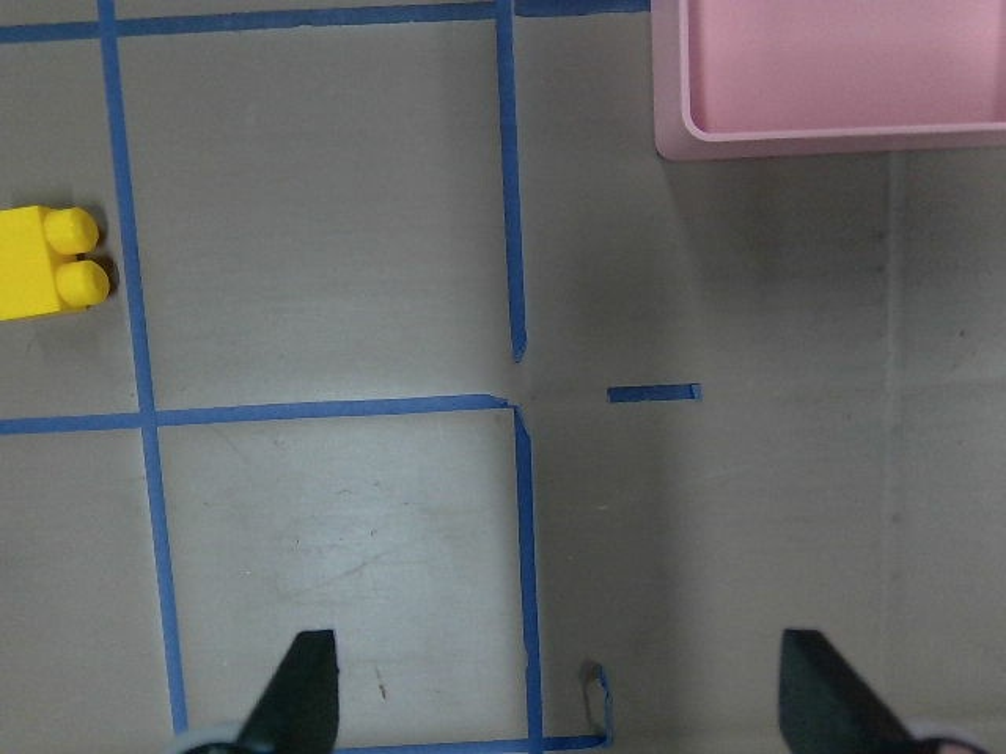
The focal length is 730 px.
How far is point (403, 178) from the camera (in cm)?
45.4
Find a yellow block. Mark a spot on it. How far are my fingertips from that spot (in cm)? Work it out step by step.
Where the fingertips would meet: at (563, 640), depth: about 16.0 cm
Yellow block: at (43, 275), depth: about 42.8 cm
Ahead = object depth - fingertip depth = 42.8 - 16.0 = 26.8 cm
Right of the fingertips: about -28.7 cm
Down from the fingertips: about -11.8 cm
Total distance = sqrt(ahead^2 + right^2 + down^2) = sqrt(26.8^2 + (-28.7)^2 + (-11.8)^2) = 41.0 cm
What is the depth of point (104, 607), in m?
0.485
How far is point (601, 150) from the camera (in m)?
0.453
